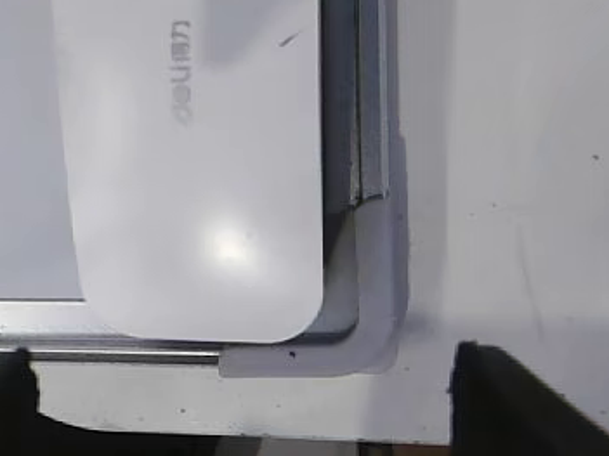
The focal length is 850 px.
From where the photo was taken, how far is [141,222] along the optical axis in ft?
0.65

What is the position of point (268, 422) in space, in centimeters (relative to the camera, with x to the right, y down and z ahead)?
(-1.1, 5.8, 25.5)

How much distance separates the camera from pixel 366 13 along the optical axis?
0.21 m

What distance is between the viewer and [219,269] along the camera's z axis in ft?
0.66

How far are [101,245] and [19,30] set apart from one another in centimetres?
6.9

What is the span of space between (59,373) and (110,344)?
0.110 ft

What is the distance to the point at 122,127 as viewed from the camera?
192mm

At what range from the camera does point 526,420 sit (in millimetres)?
97

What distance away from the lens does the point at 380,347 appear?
224mm

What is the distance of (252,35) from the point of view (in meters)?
0.18

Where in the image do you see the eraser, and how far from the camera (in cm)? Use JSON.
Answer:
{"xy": [183, 66], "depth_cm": 18.7}

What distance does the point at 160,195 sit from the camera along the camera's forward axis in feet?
0.64

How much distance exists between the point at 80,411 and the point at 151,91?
0.391 ft

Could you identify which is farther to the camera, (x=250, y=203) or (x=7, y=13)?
(x=7, y=13)

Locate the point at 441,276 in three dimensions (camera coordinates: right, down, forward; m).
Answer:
(0.038, 0.013, 0.238)

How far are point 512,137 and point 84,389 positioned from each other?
0.15 meters

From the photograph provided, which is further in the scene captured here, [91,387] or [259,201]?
[91,387]

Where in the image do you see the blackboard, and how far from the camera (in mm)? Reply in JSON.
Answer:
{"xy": [356, 97], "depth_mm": 214}
